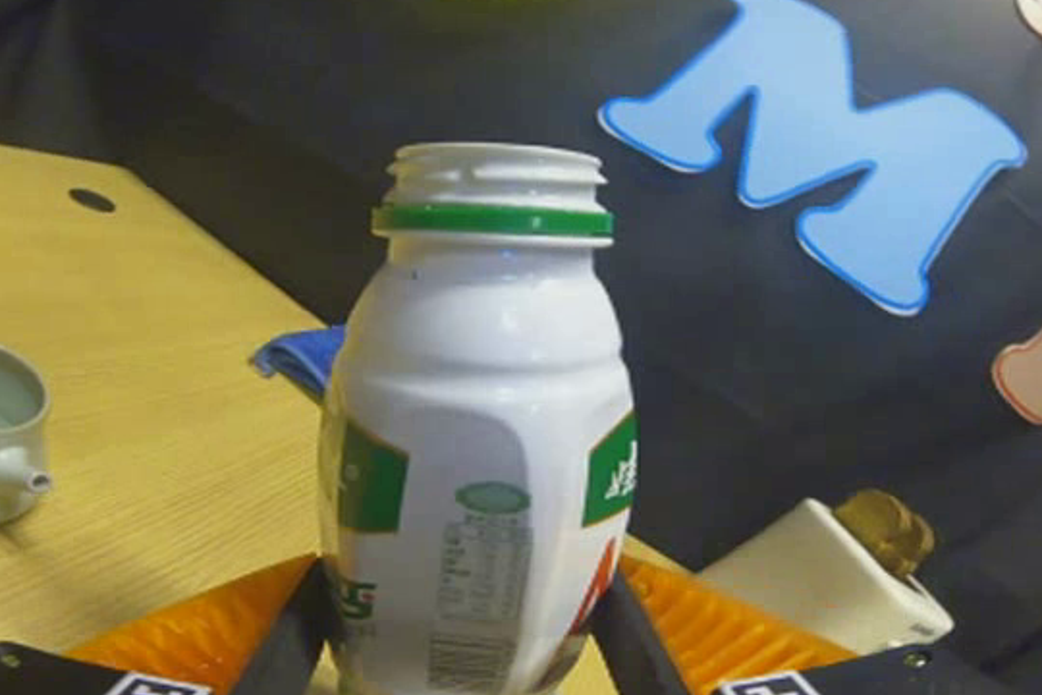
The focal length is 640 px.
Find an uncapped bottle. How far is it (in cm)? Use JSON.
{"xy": [475, 462], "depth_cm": 9.8}
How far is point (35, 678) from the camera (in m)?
0.072
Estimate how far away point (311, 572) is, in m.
0.140
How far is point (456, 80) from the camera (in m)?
0.571
